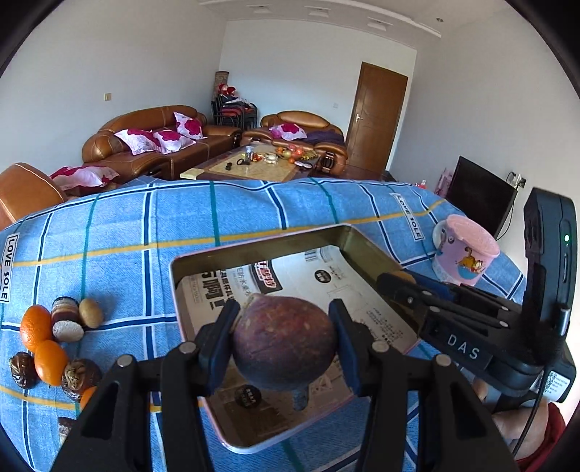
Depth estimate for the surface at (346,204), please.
Roughly 30.0 centimetres.

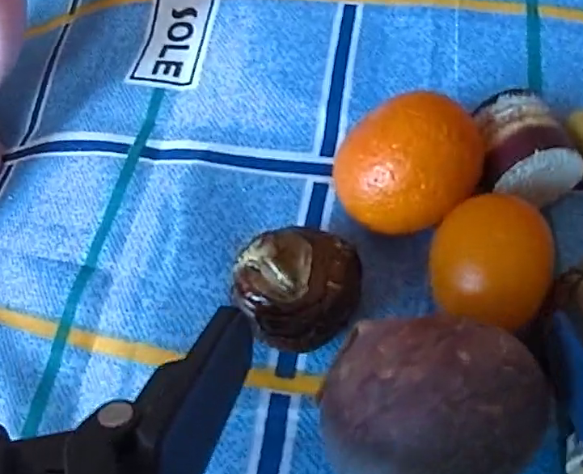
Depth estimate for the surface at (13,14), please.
Roughly 15.0 centimetres.

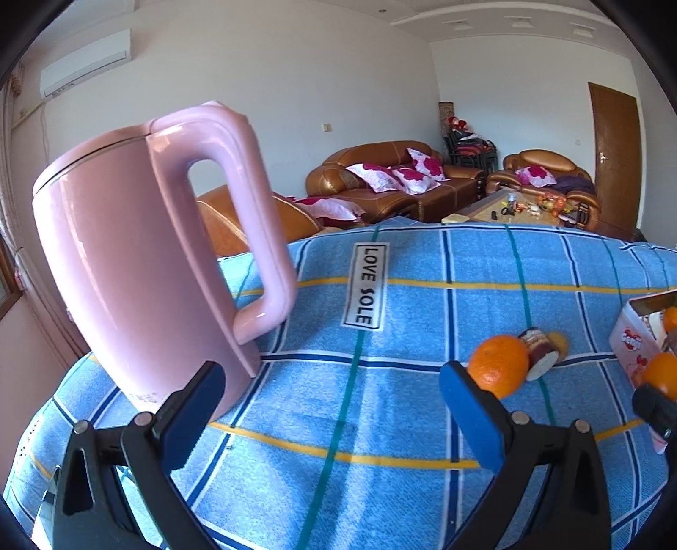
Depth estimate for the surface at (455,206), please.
Roughly 226.0 centimetres.

